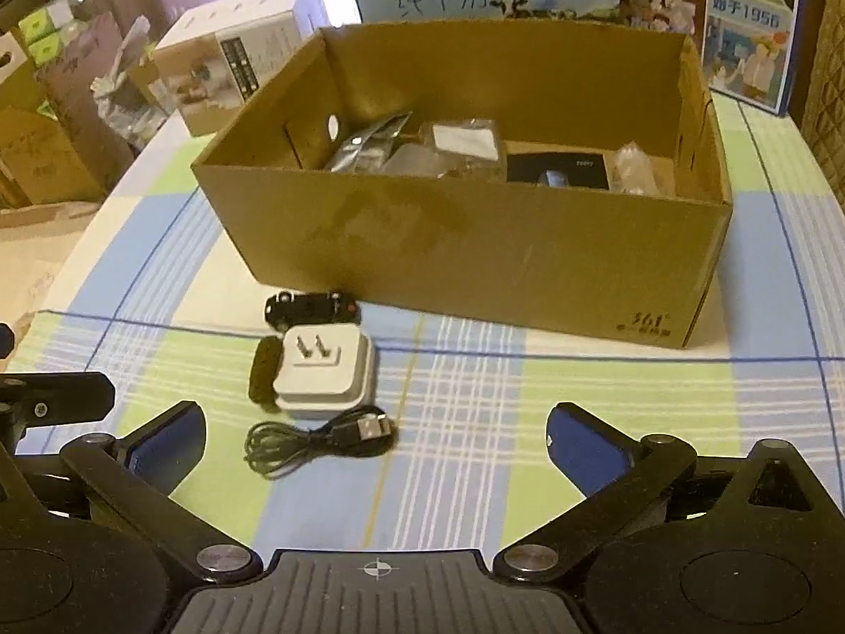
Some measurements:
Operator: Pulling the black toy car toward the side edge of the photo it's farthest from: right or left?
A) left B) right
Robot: B) right
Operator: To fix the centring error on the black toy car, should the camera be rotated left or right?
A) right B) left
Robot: B) left
